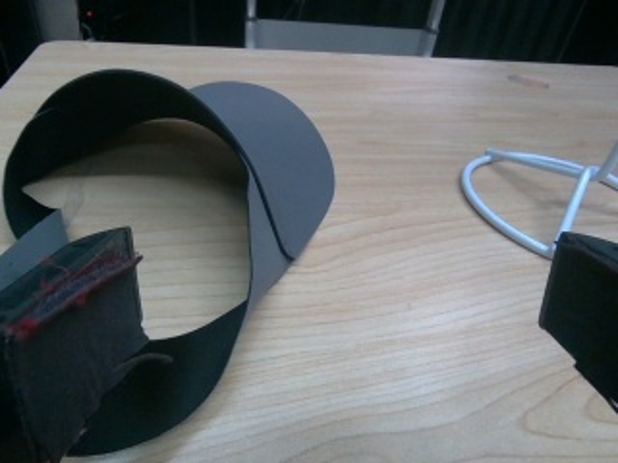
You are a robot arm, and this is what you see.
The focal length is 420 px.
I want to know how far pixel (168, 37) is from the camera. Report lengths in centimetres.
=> 157.6
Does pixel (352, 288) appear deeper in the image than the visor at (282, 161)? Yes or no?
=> no
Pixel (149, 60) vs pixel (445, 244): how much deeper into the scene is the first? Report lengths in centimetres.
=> 19.5
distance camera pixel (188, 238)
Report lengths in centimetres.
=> 21.1
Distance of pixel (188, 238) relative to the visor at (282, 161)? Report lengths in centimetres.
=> 6.9
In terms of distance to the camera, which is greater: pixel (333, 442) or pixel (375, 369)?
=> pixel (375, 369)
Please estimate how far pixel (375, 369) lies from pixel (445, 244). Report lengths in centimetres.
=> 9.6
